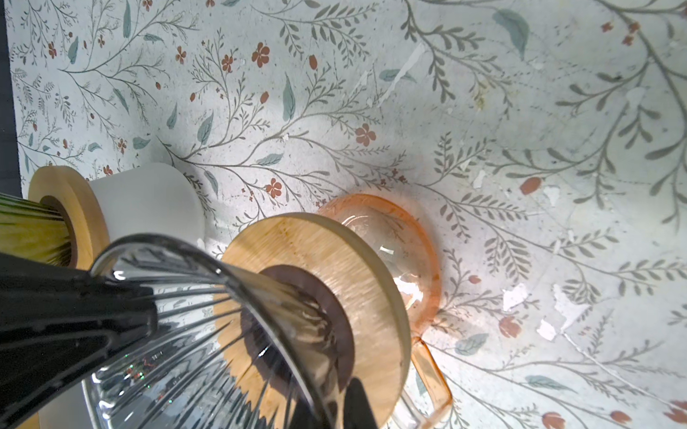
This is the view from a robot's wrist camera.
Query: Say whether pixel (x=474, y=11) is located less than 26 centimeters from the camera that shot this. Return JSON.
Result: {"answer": true}
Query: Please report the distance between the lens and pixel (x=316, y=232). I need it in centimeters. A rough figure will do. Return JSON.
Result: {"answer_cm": 13}
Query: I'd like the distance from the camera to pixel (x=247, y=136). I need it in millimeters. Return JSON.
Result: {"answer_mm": 259}
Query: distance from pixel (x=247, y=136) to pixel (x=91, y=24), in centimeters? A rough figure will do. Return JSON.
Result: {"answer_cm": 24}
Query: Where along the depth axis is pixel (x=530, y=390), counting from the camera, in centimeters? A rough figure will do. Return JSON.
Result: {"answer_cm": 19}
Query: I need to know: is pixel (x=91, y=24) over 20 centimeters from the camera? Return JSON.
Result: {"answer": true}
